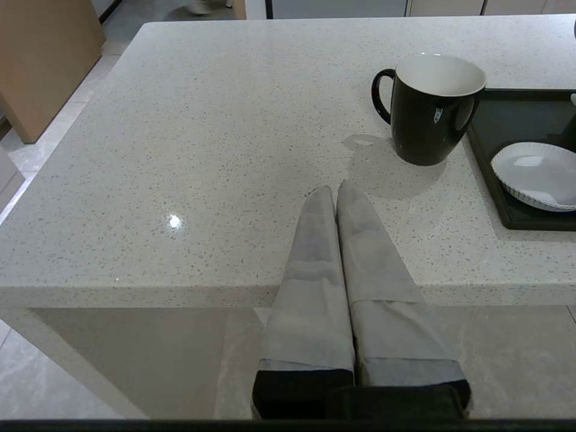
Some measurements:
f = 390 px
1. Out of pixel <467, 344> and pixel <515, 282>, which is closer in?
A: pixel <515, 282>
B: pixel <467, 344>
A
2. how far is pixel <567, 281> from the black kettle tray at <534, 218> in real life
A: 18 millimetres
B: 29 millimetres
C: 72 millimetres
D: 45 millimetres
C
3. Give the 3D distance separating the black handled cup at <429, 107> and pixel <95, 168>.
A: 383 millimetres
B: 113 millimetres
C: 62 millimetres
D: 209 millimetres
A
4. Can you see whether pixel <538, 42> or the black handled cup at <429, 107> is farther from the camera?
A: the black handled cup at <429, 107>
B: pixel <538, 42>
B
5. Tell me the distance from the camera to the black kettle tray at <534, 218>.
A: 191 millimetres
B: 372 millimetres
B
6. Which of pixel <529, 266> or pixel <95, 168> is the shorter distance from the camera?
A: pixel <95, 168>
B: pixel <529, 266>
B
